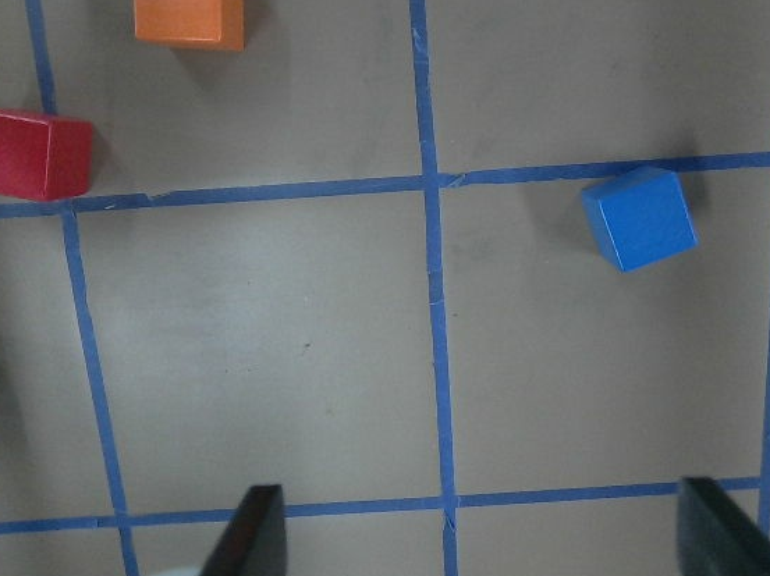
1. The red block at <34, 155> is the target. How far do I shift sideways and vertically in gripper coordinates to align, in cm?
24.4 left, 9.9 up
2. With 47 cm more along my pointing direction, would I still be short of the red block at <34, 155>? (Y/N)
N.
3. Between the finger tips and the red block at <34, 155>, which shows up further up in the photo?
The red block at <34, 155>.
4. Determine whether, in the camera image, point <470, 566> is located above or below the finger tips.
Below.
